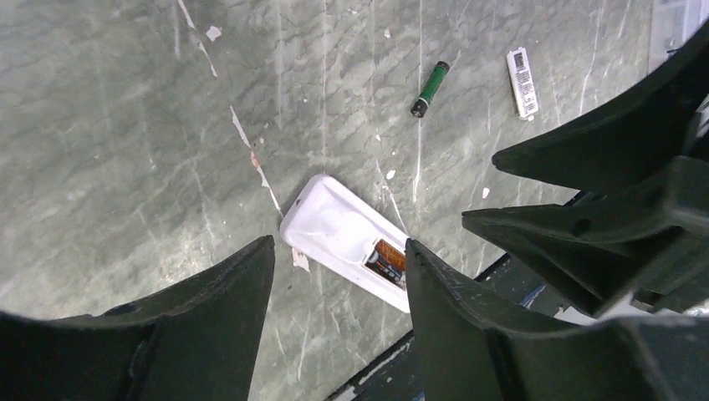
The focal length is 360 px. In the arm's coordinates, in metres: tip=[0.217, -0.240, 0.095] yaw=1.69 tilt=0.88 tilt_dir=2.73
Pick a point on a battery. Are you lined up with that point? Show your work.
Battery: pixel (421, 104)
Spot straight below the gripper: (270, 211)
Gap right in the picture ~ 0.106 m
Gap up in the picture ~ 0.069 m
Picture right, in the arm's axes = (cos(yaw), sin(yaw)) = (cos(1.69), sin(1.69)) = (-0.119, 0.993)
Picture up, in the arm's axes = (-sin(yaw), cos(yaw)) = (-0.993, -0.119)
Move = gap right * picture right + gap up * picture up = 0.106 * (-0.119, 0.993) + 0.069 * (-0.993, -0.119) = (-0.081, 0.097) m
Target = tip + move = (0.217, -0.240) + (-0.081, 0.097) = (0.136, -0.143) m
Length of the move = sqrt((-0.081)**2 + 0.097**2) = 0.126 m
Lined up (within 0.02 m)? 0.126 >= 0.02, so no
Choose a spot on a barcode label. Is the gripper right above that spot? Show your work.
Barcode label: pixel (517, 63)
Spot straight below the gripper: (270, 211)
Gap right in the picture ~ 0.214 m
Gap up in the picture ~ 0.110 m
Picture right, in the arm's axes = (cos(yaw), sin(yaw)) = (cos(1.69), sin(1.69)) = (-0.119, 0.993)
Picture up, in the arm's axes = (-sin(yaw), cos(yaw)) = (-0.993, -0.119)
Move = gap right * picture right + gap up * picture up = 0.214 * (-0.119, 0.993) + 0.110 * (-0.993, -0.119) = (-0.135, 0.199) m
Target = tip + move = (0.217, -0.240) + (-0.135, 0.199) = (0.082, -0.041) m
Length of the move = sqrt((-0.135)**2 + 0.199**2) = 0.240 m
Lined up (within 0.02 m)? 0.240 >= 0.02, so no
